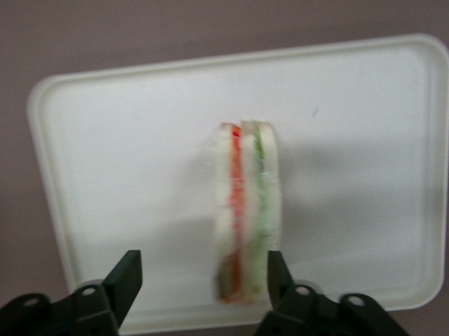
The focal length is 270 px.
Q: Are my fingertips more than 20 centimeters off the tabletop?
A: no
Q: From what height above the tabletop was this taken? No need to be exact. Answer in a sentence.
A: The lens's height over the tabletop is 25 centimeters.
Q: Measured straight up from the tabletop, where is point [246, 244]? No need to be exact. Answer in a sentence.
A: Point [246, 244] is 6 centimeters above the tabletop.
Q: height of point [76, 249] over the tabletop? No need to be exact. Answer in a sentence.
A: Measured up from the tabletop, point [76, 249] is at 0 centimeters.
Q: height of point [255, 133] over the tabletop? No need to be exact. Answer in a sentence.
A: Measured up from the tabletop, point [255, 133] is at 4 centimeters.
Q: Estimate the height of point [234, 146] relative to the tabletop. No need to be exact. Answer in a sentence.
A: Measured up from the tabletop, point [234, 146] is at 4 centimeters.
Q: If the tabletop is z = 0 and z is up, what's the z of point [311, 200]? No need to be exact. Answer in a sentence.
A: Relative to the tabletop, the height of point [311, 200] is 0 centimeters.
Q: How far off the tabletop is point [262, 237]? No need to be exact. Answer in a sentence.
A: Relative to the tabletop, the height of point [262, 237] is 6 centimeters.
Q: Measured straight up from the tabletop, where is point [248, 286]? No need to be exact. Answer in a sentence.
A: Measured up from the tabletop, point [248, 286] is at 6 centimeters.
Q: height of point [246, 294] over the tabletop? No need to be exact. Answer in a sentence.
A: Measured up from the tabletop, point [246, 294] is at 6 centimeters.
